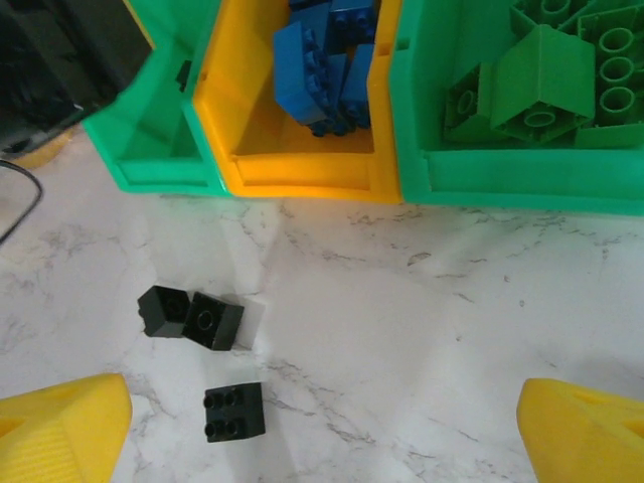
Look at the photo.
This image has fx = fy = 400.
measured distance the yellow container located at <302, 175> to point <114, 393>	16.9 cm
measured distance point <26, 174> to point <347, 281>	44.1 cm
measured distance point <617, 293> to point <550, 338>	3.6 cm
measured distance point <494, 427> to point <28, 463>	19.4 cm
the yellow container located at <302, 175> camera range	23.5 cm
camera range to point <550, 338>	19.3 cm
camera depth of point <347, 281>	24.9 cm
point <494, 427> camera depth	19.4 cm
